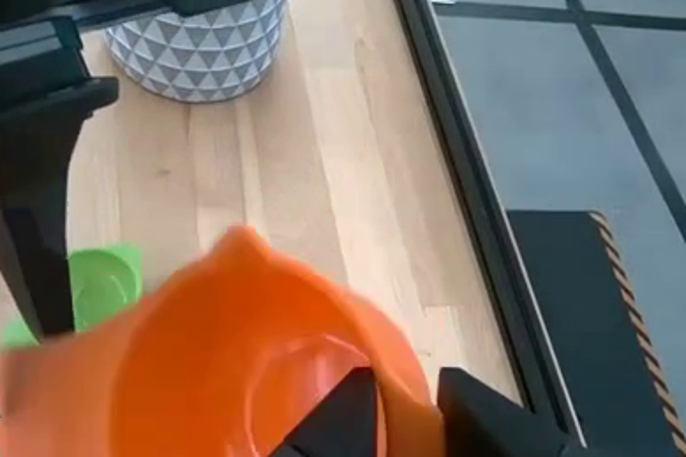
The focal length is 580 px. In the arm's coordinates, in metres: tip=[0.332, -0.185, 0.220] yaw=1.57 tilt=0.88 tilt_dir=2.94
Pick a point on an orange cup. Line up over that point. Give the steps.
Orange cup: at (149, 404)
Spot straight below the gripper: (412, 408)
Offset right in the image ≈ -0.051 m
Offset up in the image ≈ 0.006 m
Image right, in the arm's axes = (cos(yaw), sin(yaw)) = (cos(1.57), sin(1.57)) = (0.001, 1.000)
Image up, in the arm's axes = (-sin(yaw), cos(yaw)) = (-1.000, 0.001)
Move = offset right × image right + offset up × image up = -0.051 × (0.001, 1.000) + 0.006 × (-1.000, 0.001) = (-0.006, -0.051) m
Goal = tip + move = (0.332, -0.185) + (-0.006, -0.051) = (0.326, -0.236) m
Length of the move = √((-0.006)² + (-0.051)²) = 0.051 m
Lined up before moving (within 0.02 m)? 0.051 ≥ 0.02, so no
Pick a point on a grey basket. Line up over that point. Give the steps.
Grey basket: at (196, 57)
Spot straight below the gripper: (412, 408)
Offset right in the image ≈ -0.079 m
Offset up in the image ≈ 0.286 m
Image right, in the arm's axes = (cos(yaw), sin(yaw)) = (cos(1.57), sin(1.57)) = (0.001, 1.000)
Image up, in the arm's axes = (-sin(yaw), cos(yaw)) = (-1.000, 0.001)
Move = offset right × image right + offset up × image up = -0.079 × (0.001, 1.000) + 0.286 × (-1.000, 0.001) = (-0.286, -0.079) m
Goal = tip + move = (0.332, -0.185) + (-0.286, -0.079) = (0.046, -0.264) m
Length of the move = √((-0.286)² + (-0.079)²) = 0.297 m
Lined up before moving (within 0.02 m)? 0.297 ≥ 0.02, so no
